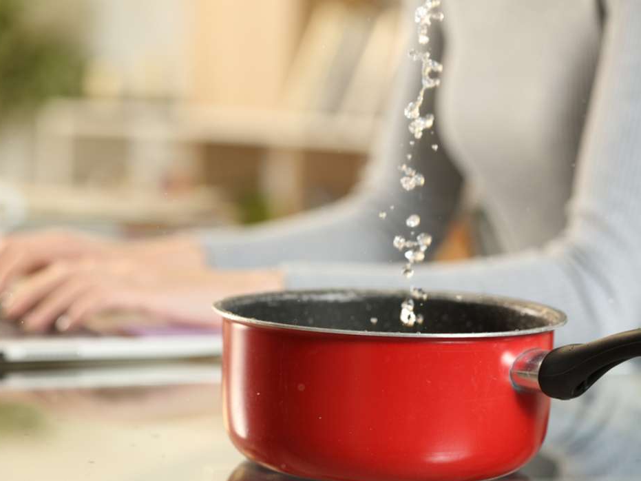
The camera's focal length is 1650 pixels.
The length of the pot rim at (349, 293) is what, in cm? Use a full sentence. The estimate for the length of the pot rim at (349, 293) is 15.8 cm.
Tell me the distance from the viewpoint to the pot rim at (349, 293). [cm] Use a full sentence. The pot rim at (349, 293) appears at a camera distance of 77.9 cm.
